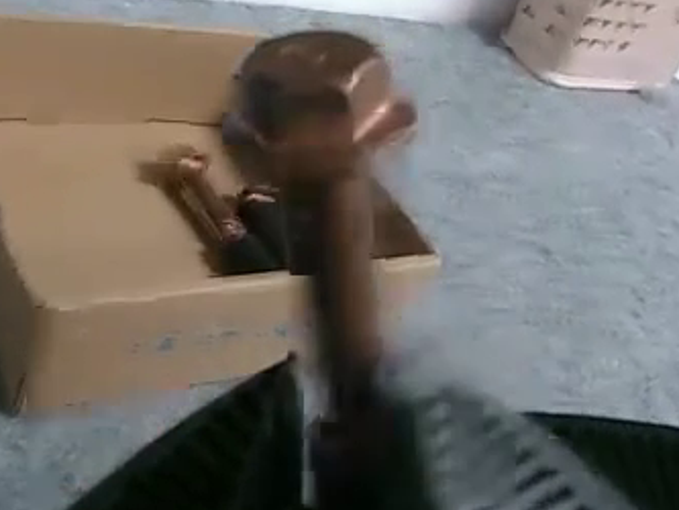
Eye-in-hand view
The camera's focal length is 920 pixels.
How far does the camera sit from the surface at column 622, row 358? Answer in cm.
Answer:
about 39.4 cm
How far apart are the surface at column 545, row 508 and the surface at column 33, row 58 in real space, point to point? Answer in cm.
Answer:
about 34.6 cm
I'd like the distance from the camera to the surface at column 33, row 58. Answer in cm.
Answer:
about 38.4 cm
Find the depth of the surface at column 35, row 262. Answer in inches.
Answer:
about 12.2 in
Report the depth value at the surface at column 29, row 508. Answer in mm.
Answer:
about 252 mm
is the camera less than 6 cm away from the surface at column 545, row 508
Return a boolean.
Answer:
false
